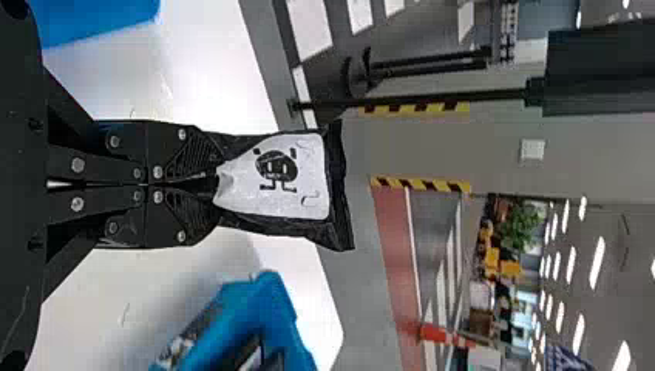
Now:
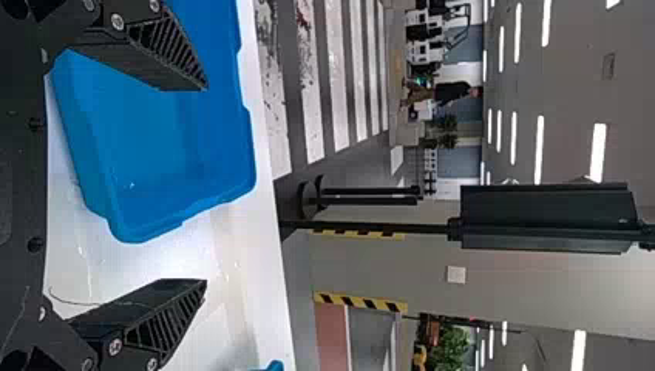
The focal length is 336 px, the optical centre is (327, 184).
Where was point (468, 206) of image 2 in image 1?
[556, 59]
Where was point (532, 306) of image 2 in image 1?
[628, 181]
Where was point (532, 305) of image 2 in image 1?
[629, 180]
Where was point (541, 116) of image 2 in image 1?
out of view
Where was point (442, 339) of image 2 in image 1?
[511, 215]
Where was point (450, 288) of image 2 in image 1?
[524, 166]
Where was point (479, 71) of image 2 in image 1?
out of view
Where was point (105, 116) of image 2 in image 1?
out of view
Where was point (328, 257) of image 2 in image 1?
[382, 139]
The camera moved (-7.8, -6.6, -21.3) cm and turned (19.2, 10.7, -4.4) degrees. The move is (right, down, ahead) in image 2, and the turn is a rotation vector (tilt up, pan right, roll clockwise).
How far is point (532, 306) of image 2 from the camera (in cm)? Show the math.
In image 1: (628, 181)
Lens distortion: small
Without the rotation = (628, 181) rotated by (-19.2, -10.7, 4.4) degrees = (539, 310)
Disparity in x = 539 - 532 = 7 px, too small to triangulate
Depth ≈ 231.7 cm
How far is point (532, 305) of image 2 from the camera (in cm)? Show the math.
In image 1: (629, 180)
Lens distortion: small
Without the rotation = (629, 180) rotated by (-19.2, -10.7, 4.4) degrees = (540, 309)
Disparity in x = 540 - 532 = 8 px, too small to triangulate
Depth ≈ 231.4 cm
